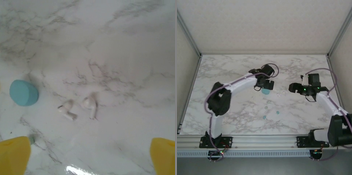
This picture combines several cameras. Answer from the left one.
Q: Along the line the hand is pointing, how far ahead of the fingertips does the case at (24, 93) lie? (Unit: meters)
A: Approximately 0.155 m.
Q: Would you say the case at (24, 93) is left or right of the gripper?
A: Left.
